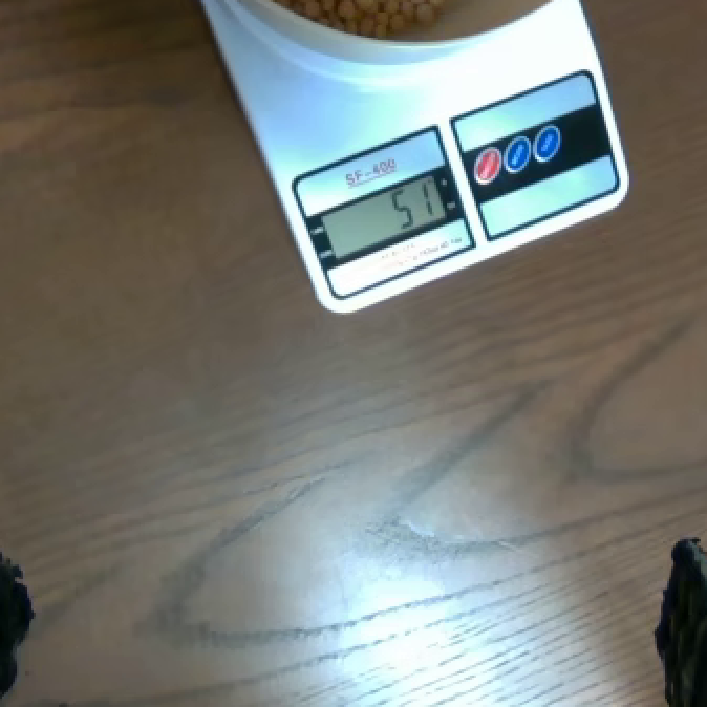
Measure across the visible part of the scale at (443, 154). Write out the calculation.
Actual size ≈ 15.0 cm
Edges: (261, 150), (586, 25)
Size in pixels = √((586 - 261)² + (150 - 25)²) = 348 px
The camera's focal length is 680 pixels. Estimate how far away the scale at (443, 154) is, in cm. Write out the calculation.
Depth = focal length × actual size / size in pixels = 680 × 15.0 / 348 = 29.3 cm
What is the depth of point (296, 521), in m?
0.316
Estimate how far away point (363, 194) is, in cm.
28.9
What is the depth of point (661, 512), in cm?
33.8
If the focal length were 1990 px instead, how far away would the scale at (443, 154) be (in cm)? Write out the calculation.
Depth = focal length × actual size / size in pixels = 1990 × 15.0 / 348 = 85.8 cm
